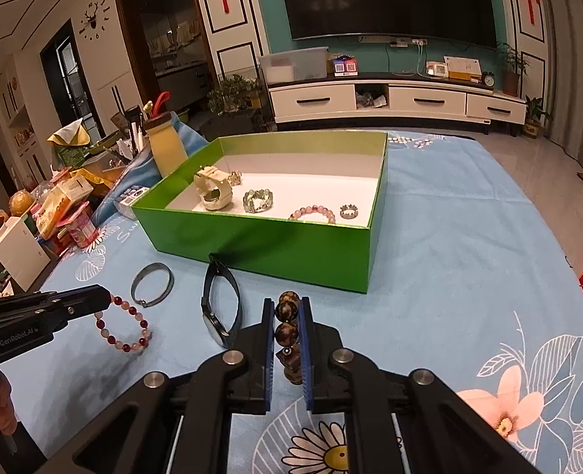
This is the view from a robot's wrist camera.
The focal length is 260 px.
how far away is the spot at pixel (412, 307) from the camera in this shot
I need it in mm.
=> approximately 202 millimeters
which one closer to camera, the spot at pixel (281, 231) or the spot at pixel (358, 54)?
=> the spot at pixel (281, 231)
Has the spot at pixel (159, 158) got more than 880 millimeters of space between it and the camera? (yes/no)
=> no
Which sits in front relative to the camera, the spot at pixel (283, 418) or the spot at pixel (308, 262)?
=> the spot at pixel (283, 418)
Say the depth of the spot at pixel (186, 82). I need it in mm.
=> approximately 2943 millimeters
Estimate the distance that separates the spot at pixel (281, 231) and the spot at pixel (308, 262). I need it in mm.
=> approximately 37 millimeters
